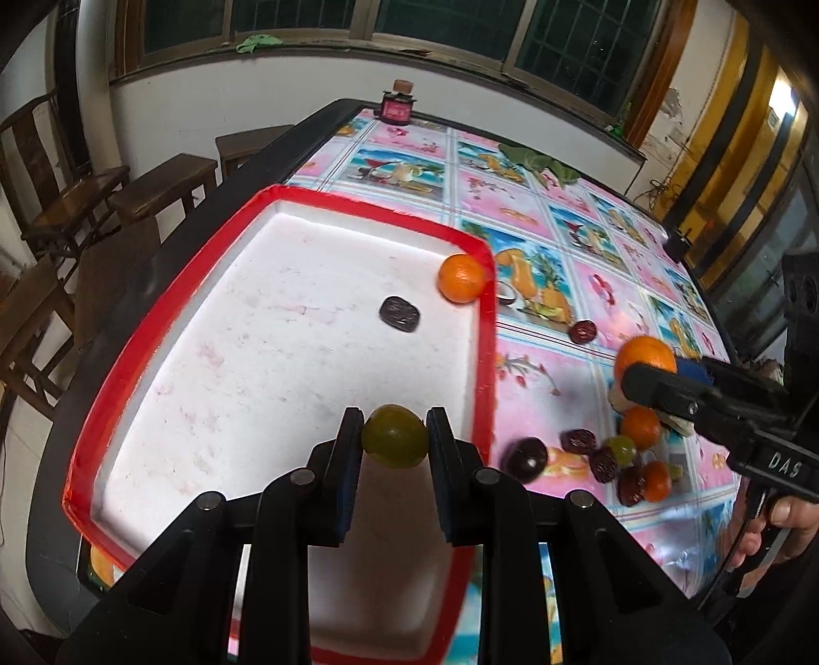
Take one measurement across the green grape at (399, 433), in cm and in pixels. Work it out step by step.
True span: about 2.3 cm
Edge pixels: (380, 463), (413, 412)
Apparent span = sqrt((413 - 380)^2 + (463 - 412)^2) = 61 px
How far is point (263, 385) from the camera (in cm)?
17.1
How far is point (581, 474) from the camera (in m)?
0.176
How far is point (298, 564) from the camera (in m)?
0.050
